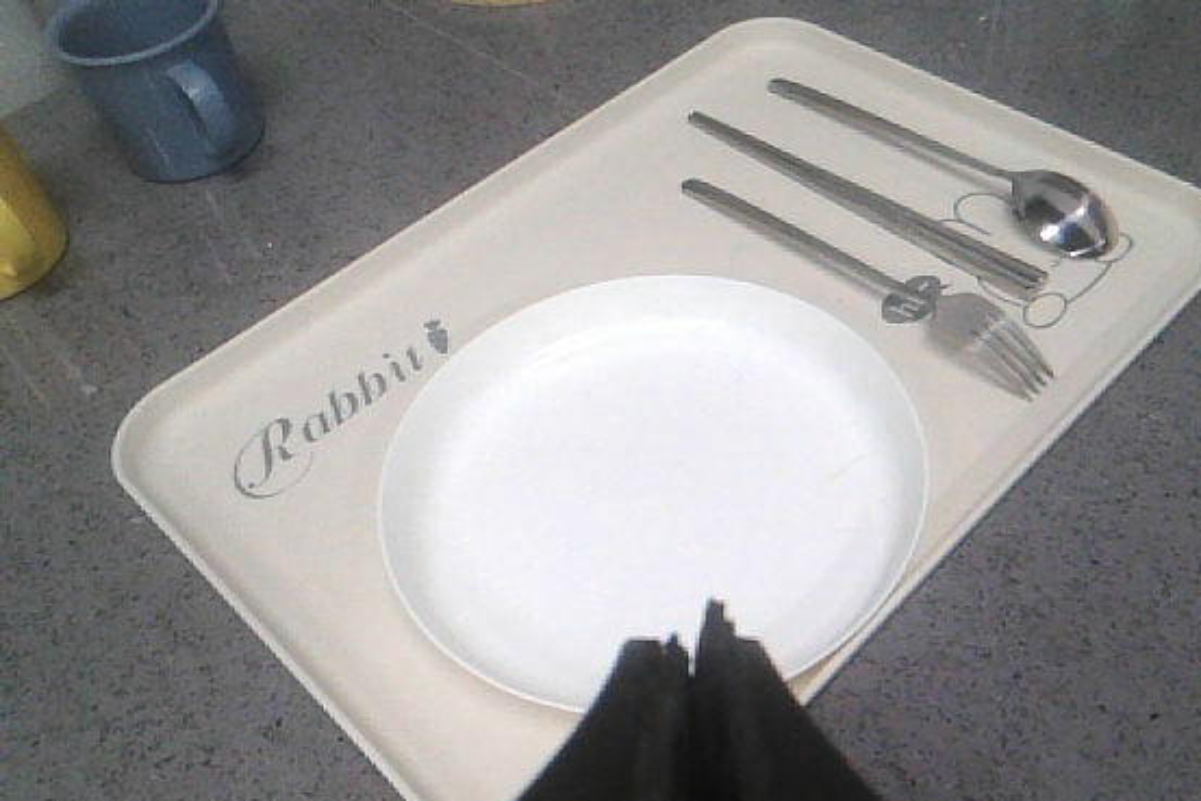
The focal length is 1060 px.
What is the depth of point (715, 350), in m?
0.413
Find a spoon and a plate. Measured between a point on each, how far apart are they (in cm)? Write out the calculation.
Spoon: pixel (1065, 215), depth ≈ 43.9 cm
Plate: pixel (648, 446), depth ≈ 38.4 cm
Offset in the image plane ≈ 19.4 cm
Depth offset = 43.9 - 38.4 = 5.5 cm
Straight-line distance = sqrt(offset in the image plane^2 + depth offset^2) = sqrt(19.4^2 + 5.5^2) = 20.2 cm
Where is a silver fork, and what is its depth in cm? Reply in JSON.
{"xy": [971, 324], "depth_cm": 41.5}
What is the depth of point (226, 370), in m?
0.417
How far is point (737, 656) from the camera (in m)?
0.106
